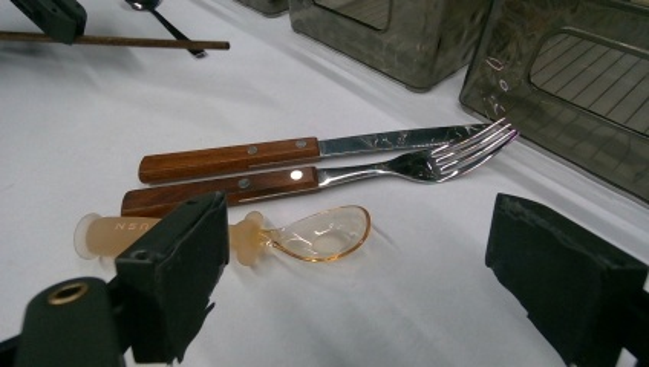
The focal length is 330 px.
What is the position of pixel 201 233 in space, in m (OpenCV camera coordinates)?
(-0.029, 0.012, 0.078)

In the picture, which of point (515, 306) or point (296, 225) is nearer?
point (515, 306)

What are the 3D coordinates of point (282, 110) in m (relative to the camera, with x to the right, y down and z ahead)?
(-0.028, -0.048, 0.219)

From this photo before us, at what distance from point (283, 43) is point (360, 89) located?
95 millimetres

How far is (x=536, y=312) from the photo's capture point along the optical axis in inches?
3.05

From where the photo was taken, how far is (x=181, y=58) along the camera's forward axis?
0.901 feet

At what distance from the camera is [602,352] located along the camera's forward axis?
64 millimetres

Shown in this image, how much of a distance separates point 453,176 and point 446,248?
44mm

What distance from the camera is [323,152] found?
18.3 centimetres

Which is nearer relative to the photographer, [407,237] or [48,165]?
[407,237]

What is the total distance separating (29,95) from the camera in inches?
9.88

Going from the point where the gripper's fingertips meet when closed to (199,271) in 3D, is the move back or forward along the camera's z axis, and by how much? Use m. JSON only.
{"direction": "back", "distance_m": 0.035}

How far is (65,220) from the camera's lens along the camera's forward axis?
169 millimetres

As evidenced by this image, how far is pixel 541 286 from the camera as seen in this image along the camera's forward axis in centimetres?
7.5

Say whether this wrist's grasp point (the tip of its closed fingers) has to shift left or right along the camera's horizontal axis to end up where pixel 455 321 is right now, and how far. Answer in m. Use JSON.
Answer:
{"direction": "right", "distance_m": 0.041}

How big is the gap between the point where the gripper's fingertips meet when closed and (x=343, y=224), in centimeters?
4.6

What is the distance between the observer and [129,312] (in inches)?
2.50

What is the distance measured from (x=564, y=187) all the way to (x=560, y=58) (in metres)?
0.063

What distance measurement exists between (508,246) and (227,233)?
76 millimetres

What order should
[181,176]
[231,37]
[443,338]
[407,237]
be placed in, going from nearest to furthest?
[443,338], [407,237], [181,176], [231,37]

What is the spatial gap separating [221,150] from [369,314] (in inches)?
4.48

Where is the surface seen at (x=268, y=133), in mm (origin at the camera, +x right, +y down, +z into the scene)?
(-34, -31, 205)

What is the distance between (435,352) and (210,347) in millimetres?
83

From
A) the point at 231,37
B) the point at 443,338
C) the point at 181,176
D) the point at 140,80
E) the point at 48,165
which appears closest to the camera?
the point at 443,338

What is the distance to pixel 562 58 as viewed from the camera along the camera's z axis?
0.153m

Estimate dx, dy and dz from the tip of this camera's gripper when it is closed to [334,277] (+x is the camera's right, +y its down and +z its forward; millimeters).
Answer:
(-5, 34, 30)

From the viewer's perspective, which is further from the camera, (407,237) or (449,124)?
(449,124)
